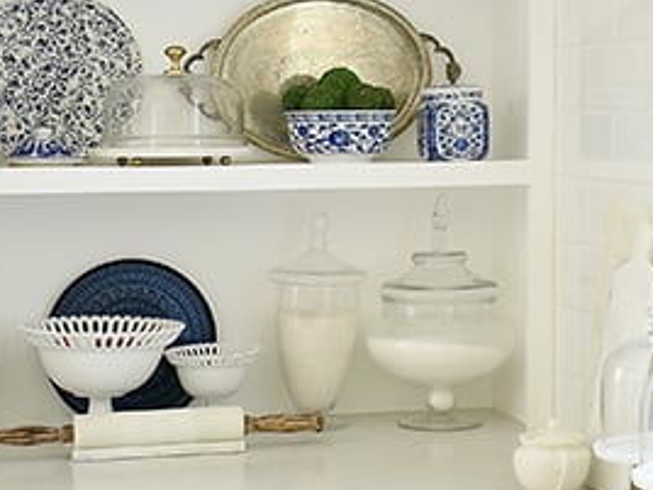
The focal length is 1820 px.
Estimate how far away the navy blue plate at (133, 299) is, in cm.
293.0
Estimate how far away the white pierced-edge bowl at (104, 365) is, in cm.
270.9
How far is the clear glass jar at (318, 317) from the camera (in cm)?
288.9
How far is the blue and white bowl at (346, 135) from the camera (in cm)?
281.8
